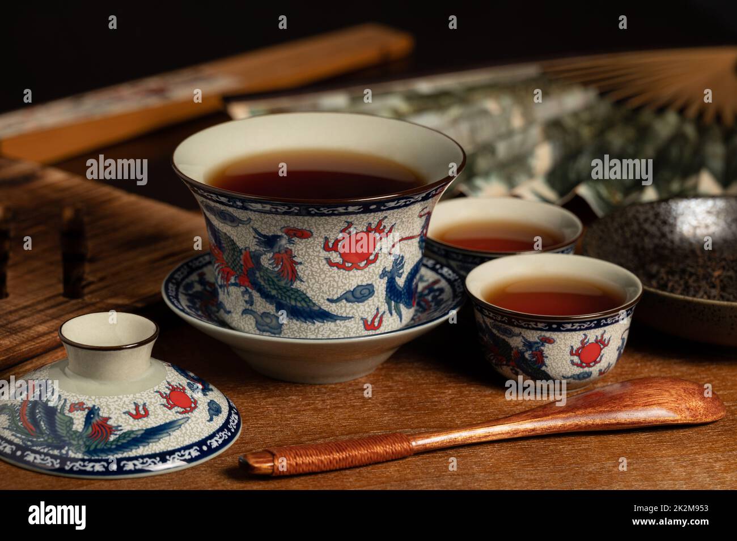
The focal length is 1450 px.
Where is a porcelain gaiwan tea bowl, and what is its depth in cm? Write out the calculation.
Location: (318, 236)
Endpoints: (210, 236), (429, 216)
Size in pixels = sqrt((429 - 210)**2 + (236 - 216)**2) = 220 px
Real size ~ 7.6 cm
Distance from the camera = focal length * real size / size in pixels = 1450 * 7.6 / 220 = 50.1 cm
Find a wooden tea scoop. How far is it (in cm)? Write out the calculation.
Location: (520, 425)
Endpoints: (243, 466), (715, 396)
Size in pixels = sqrt((715 - 243)**2 + (466 - 396)**2) = 477 px
Real size ~ 16.2 cm
Distance from the camera = focal length * real size / size in pixels = 1450 * 16.2 / 477 = 49.2 cm
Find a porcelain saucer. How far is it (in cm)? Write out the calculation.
Location: (309, 353)
Endpoints: (174, 312), (453, 315)
Size in pixels = sqrt((453 - 174)**2 + (315 - 312)**2) = 279 px
Real size ~ 9.9 cm
Distance from the camera = focal length * real size / size in pixels = 1450 * 9.9 / 279 = 51.5 cm
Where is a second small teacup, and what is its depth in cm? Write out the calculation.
Location: (553, 333)
Endpoints: (474, 310), (628, 324)
Size in pixels = sqrt((628 - 474)**2 + (324 - 310)**2) = 155 px
Real size ~ 5.4 cm
Distance from the camera = focal length * real size / size in pixels = 1450 * 5.4 / 155 = 50.5 cm
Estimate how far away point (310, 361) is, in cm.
50.6
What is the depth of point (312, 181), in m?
0.516
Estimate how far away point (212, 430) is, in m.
0.476
